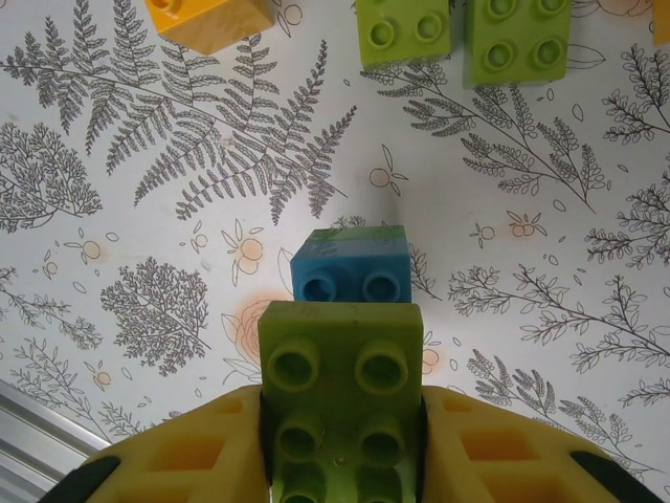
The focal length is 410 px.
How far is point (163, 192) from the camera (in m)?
0.19
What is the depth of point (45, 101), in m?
0.18
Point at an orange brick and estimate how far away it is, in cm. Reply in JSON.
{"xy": [205, 26], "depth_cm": 14.1}
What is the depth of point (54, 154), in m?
0.19
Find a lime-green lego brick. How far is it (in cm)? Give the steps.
Pixel: (340, 362)
Opposite edges: (263, 401), (420, 404)
Size in pixels = √((420 - 263)² + (404 - 401)²) = 157 px
True size ≈ 3.2 cm
Distance from the camera = focal length · true size / size in pixels = 410 · 3.2 / 157 = 8.4 cm
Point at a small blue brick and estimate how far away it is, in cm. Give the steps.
Pixel: (336, 267)
Opposite edges: (291, 264), (409, 264)
Size in pixels = 409 - 291 = 118 px
True size ≈ 3.0 cm
Distance from the camera = focal length · true size / size in pixels = 410 · 3.0 / 118 = 10.4 cm
